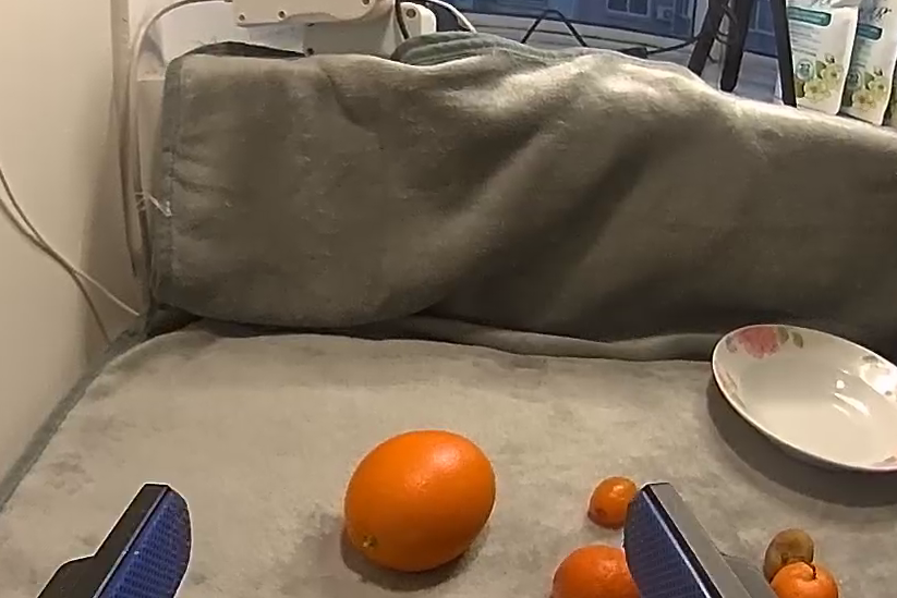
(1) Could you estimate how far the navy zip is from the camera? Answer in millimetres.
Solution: This image doesn't seem to have a navy zip in it.
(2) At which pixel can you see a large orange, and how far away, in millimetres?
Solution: (419, 500), 284 millimetres
